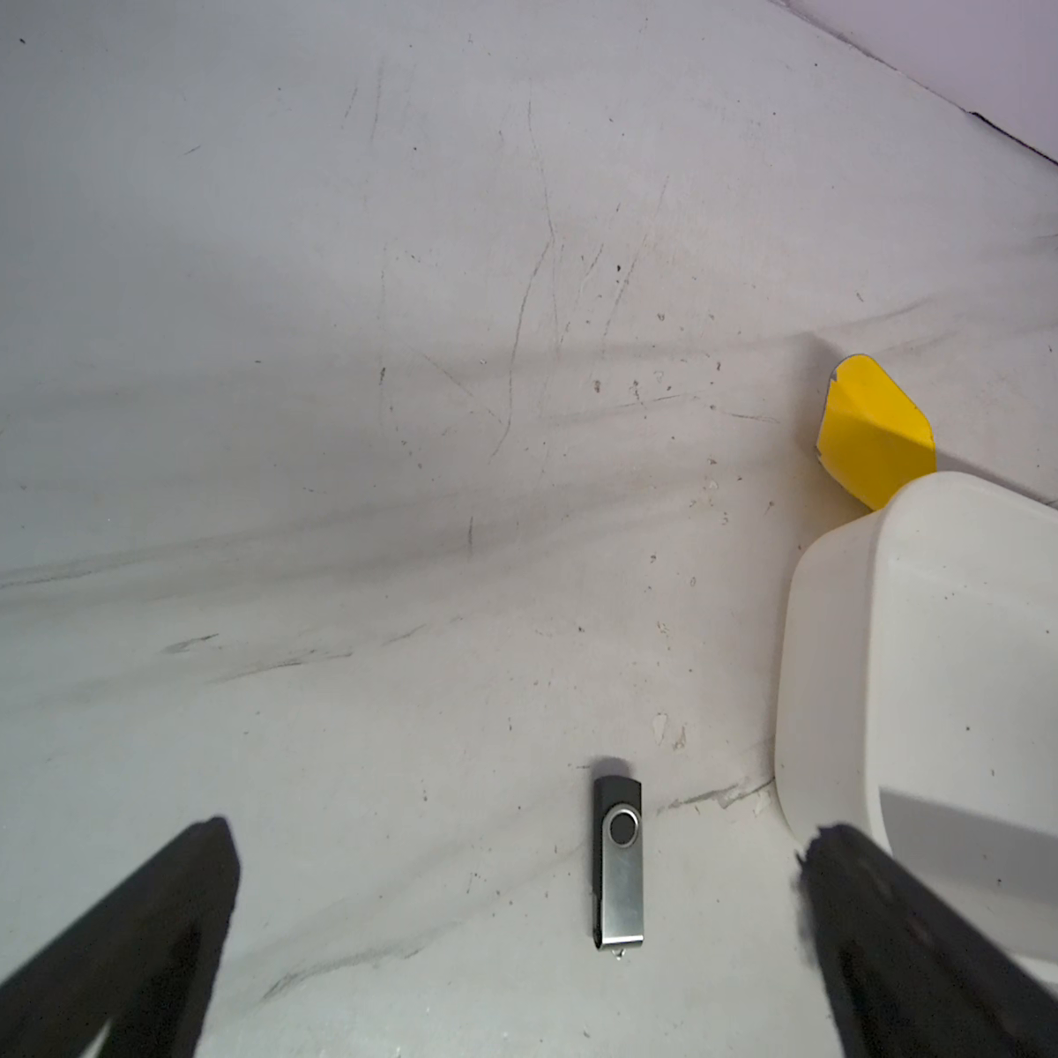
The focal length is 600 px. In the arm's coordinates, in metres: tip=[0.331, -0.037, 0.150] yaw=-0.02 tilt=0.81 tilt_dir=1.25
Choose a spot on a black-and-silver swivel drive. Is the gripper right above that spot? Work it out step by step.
Black-and-silver swivel drive: pixel (619, 860)
Going straight down, the gripper lands at: (421, 779)
Offset right in the image ≈ 0.075 m
Offset up in the image ≈ -0.029 m
Image right, in the arm's axes = (cos(yaw), sin(yaw)) = (cos(-0.02), sin(-0.02)) = (1.000, -0.020)
Image up, in the arm's axes = (-sin(yaw), cos(yaw)) = (0.020, 1.000)
Move = offset right × image right + offset up × image up = 0.075 × (1.000, -0.020) + (-0.029) × (0.020, 1.000) = (0.074, -0.031) m
New position = tip + move = (0.331, -0.037) + (0.074, -0.031) = (0.405, -0.068) m
Distance to move = √(0.074² + (-0.031)²) = 0.080 m
Lined up (within 0.02 m)? 0.080 ≥ 0.02, so no
